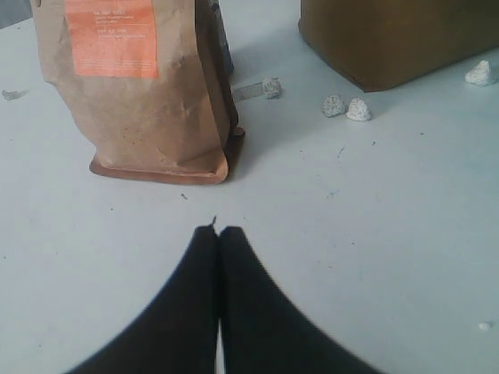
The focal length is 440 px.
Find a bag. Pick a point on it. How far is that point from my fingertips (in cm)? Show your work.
Where the fingertips would meet: at (218, 257), depth ≈ 12.0 cm
Bag: at (130, 53), depth ≈ 25.1 cm
Ahead = object depth - fingertip depth = 25.1 - 12.0 = 13.1 cm
Right of the fingertips ≈ -4.9 cm
Down from the fingertips ≈ -8.2 cm
Distance = √(ahead² + right² + down²) = √(13.1² + (-4.9)² + (-8.2)²) = 16.2 cm
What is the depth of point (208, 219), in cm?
30.1
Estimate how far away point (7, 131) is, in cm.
43.7
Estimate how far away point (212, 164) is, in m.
0.31
